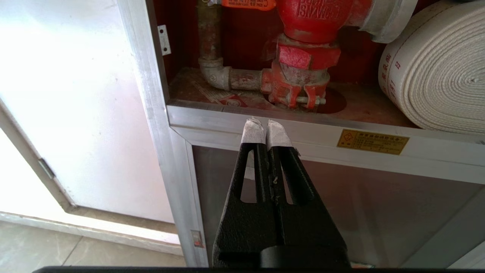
> How far does the yellow plate extend at its longest?
Maybe 0.091 m.
> How far from the camera would you say the yellow plate is?
Maybe 0.352 m.
